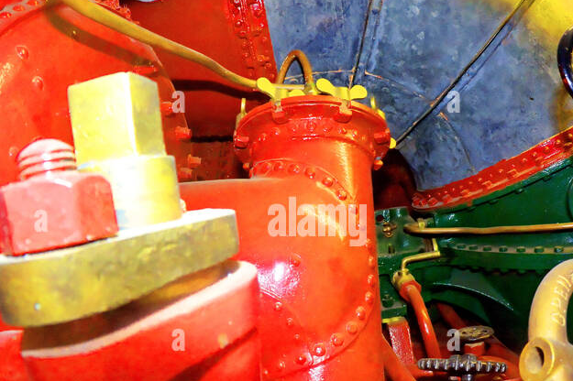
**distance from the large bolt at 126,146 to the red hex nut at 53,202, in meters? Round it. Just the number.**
0.07

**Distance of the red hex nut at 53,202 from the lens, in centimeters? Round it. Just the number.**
32

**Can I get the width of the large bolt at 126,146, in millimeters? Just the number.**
54

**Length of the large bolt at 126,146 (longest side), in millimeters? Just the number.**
97

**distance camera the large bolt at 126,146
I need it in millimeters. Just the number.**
378

